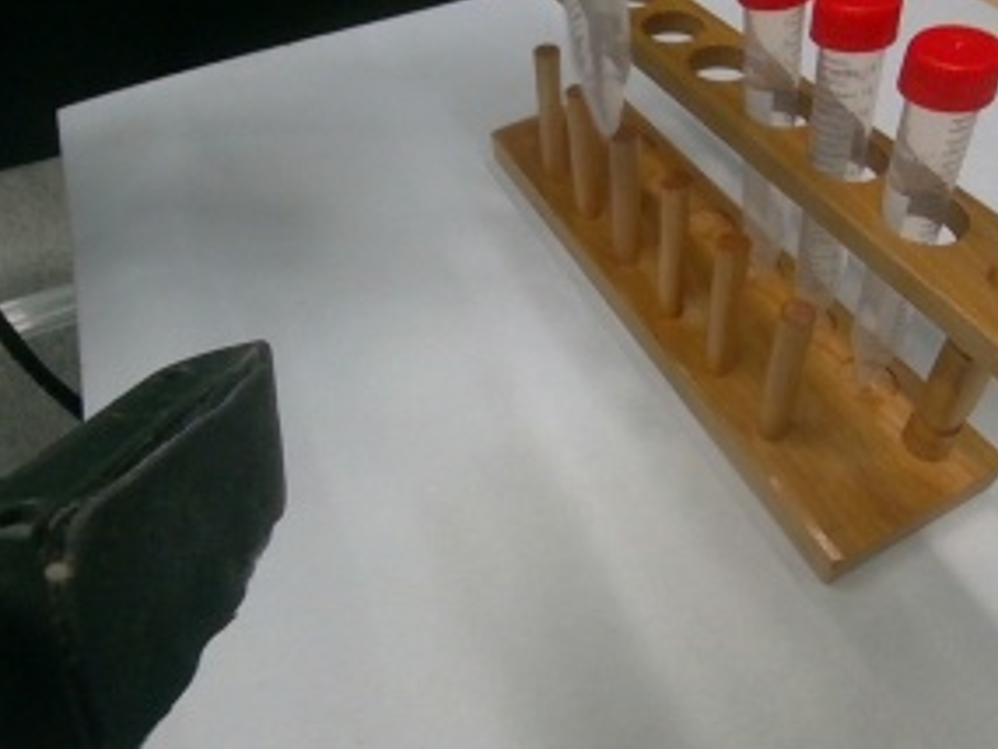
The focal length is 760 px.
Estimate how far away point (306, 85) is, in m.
0.419
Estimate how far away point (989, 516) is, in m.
0.235
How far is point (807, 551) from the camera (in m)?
0.226
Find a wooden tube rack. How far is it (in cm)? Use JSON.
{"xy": [859, 460], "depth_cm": 23.3}
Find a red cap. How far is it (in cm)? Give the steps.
Pixel: (954, 68)
Opposite edges: (910, 54), (996, 82)
Size in pixels = √((996 − 910)² + (82 − 54)²) = 90 px
Real size ≈ 1.9 cm
Distance from the camera = focal length × real size / size in pixels = 760 × 1.9 / 90 = 16.0 cm
